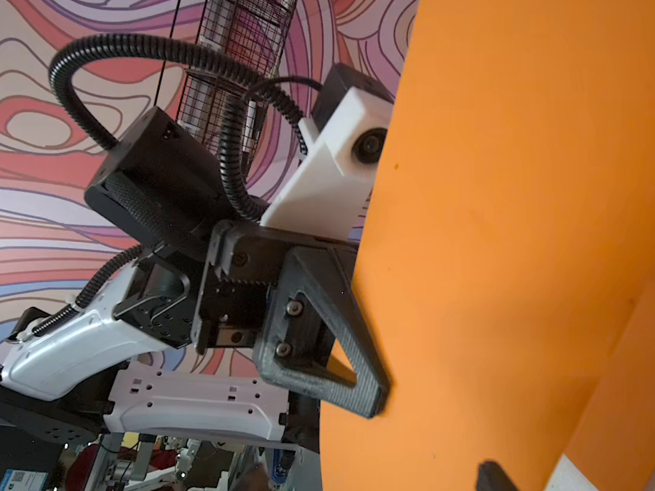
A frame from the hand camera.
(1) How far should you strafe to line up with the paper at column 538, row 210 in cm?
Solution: My estimate is 4.0 centimetres to the right.
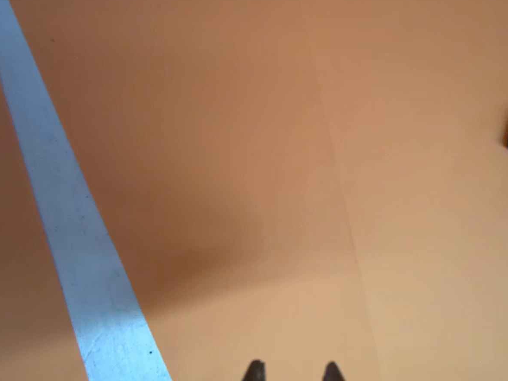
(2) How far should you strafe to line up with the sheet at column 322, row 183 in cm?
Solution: My estimate is 1.5 centimetres to the right.
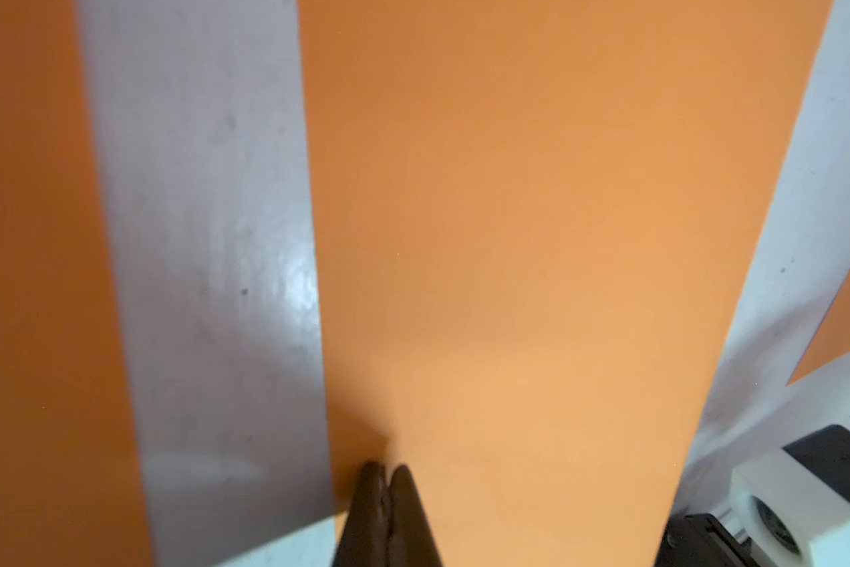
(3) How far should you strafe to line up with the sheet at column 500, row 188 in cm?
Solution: My estimate is 2.1 centimetres to the right.
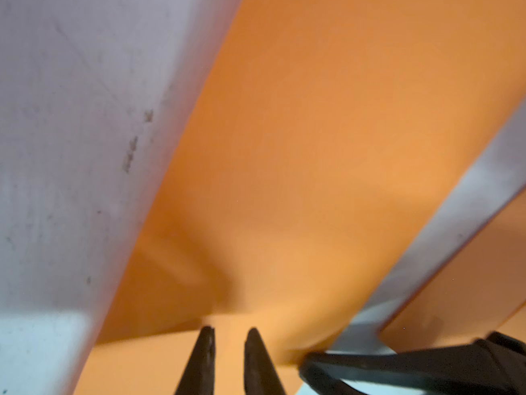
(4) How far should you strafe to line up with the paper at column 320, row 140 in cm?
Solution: My estimate is 2.9 centimetres to the right.
